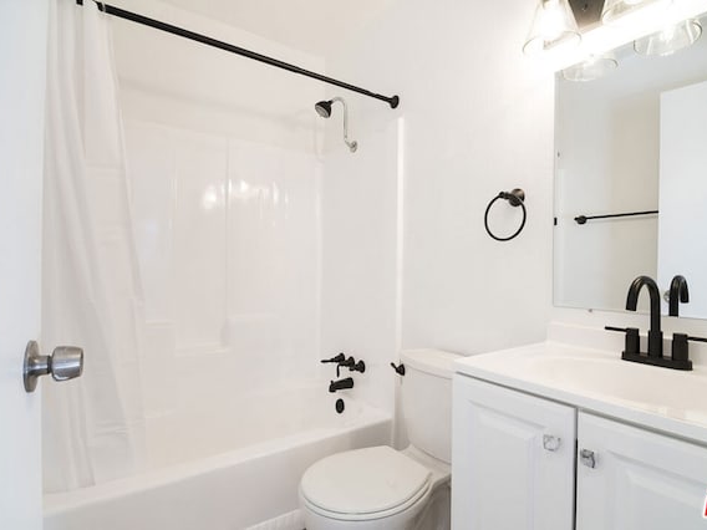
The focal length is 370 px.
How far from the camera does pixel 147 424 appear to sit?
2018 mm

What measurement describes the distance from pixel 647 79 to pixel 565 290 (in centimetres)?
69

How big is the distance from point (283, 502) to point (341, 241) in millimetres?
1443

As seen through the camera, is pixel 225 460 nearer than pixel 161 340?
Yes

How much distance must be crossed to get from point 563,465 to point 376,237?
1.47 meters

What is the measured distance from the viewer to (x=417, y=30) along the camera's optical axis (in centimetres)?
182

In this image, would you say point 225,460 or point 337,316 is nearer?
point 225,460

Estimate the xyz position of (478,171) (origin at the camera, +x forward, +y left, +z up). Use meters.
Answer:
(1.52, -0.52, 0.39)

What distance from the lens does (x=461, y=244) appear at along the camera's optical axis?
160 centimetres

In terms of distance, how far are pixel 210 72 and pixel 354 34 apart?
92 cm

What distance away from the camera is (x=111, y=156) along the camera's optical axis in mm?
1457

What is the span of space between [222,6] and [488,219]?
1.98 metres

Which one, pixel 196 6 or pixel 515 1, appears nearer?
pixel 515 1

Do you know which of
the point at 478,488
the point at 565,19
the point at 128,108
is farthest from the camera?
the point at 128,108

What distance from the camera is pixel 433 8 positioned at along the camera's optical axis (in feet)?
5.69

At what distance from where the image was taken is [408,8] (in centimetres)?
188

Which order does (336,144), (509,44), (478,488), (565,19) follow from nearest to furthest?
1. (478,488)
2. (565,19)
3. (509,44)
4. (336,144)

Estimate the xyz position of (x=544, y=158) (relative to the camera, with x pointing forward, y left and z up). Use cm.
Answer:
(130, -68, 38)

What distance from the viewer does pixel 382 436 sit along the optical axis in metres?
1.86

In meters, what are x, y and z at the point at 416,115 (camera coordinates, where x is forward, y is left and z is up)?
(1.84, -0.32, 0.75)

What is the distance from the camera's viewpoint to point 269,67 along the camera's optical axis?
251 centimetres

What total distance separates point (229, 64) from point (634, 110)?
2205mm

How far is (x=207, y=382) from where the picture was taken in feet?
7.29
